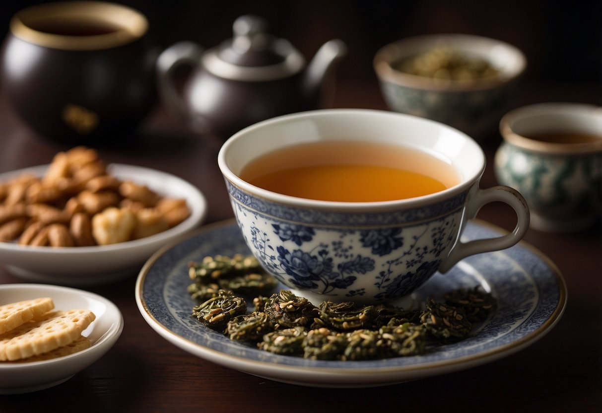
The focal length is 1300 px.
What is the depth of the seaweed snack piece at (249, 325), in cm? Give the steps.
Opposite edges: (226, 334), (272, 322)
Actual size ≈ 2.1 cm
Apparent size = sqrt((272 - 226)^2 + (334 - 322)^2) = 48 px
Distance from the camera = focal length * actual size / apparent size = 1300 * 2.1 / 48 = 56.9 cm
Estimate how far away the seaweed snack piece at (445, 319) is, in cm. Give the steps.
Opposite edges: (421, 313), (470, 332)
Actual size ≈ 2.4 cm
Apparent size = sqrt((470 - 421)^2 + (332 - 313)^2) = 53 px
Distance from the camera = focal length * actual size / apparent size = 1300 * 2.4 / 53 = 58.9 cm
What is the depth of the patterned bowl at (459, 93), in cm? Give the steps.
Opposite edges: (373, 65), (526, 65)
Actual size ≈ 9.5 cm
Apparent size = 526 - 373 = 153 px
Distance from the camera = focal length * actual size / apparent size = 1300 * 9.5 / 153 = 80.7 cm
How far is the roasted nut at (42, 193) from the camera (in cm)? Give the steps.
Opposite edges: (25, 194), (62, 193)
Actual size ≈ 2.0 cm
Apparent size = sqrt((62 - 25)^2 + (194 - 193)^2) = 37 px
Distance from the camera = focal length * actual size / apparent size = 1300 * 2.0 / 37 = 70.3 cm
